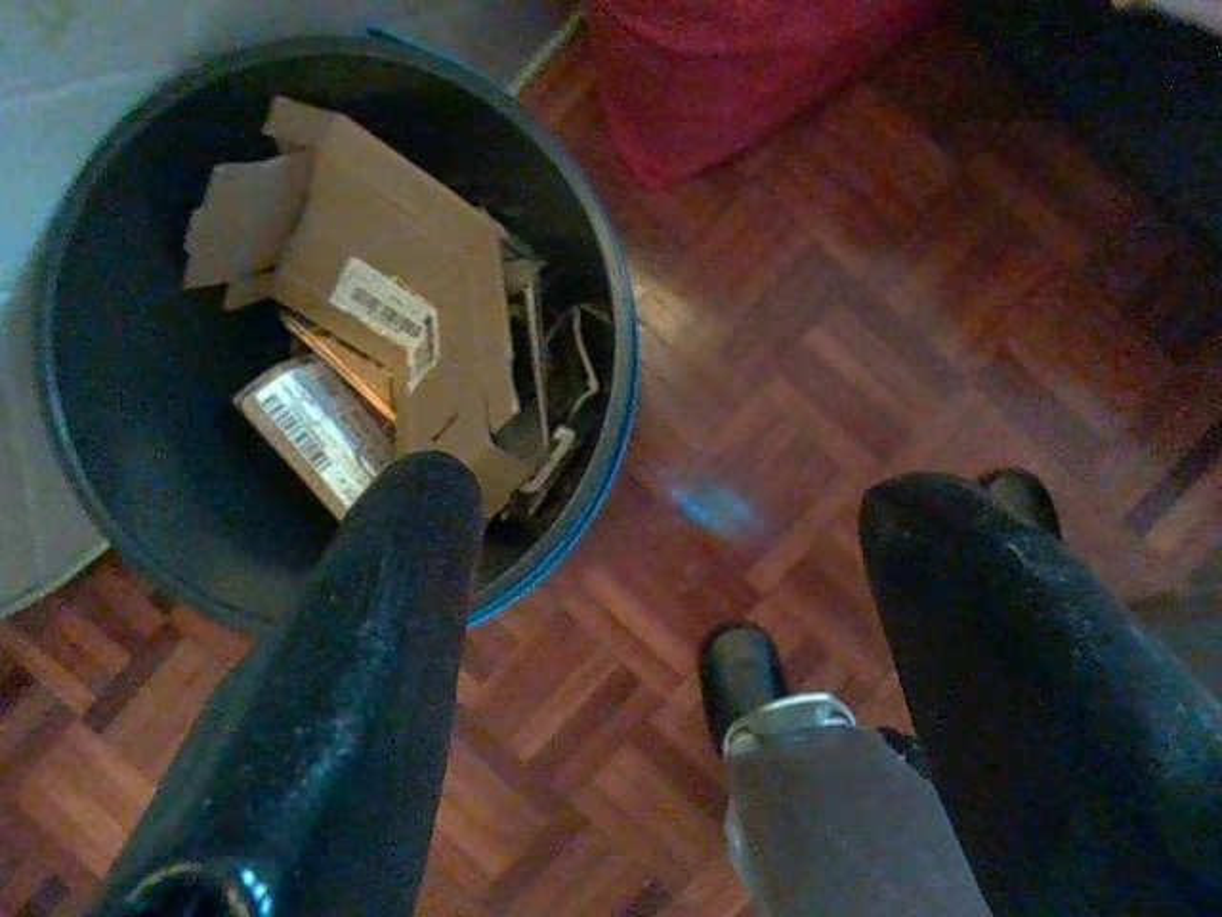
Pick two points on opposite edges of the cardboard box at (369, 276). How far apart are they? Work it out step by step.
True size ≈ 18.7 cm
Edge pixels: (227, 164), (514, 390)
Size in the image = √((514 - 227)² + (390 - 164)²) = 365 px
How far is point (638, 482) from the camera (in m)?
0.654
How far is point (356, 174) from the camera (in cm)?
43.2
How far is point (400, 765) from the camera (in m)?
0.065
